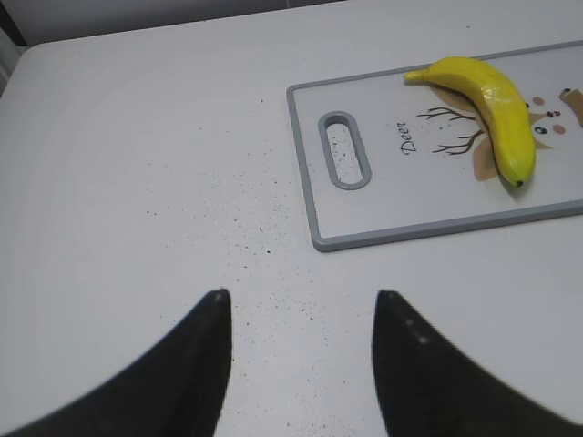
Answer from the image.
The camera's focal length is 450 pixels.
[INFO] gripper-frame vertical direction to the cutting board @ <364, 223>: Down.
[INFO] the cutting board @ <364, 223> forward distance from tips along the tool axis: 27.7 centimetres.
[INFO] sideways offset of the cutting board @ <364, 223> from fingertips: Right 6.1 centimetres.
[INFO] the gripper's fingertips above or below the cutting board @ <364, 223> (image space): Below.
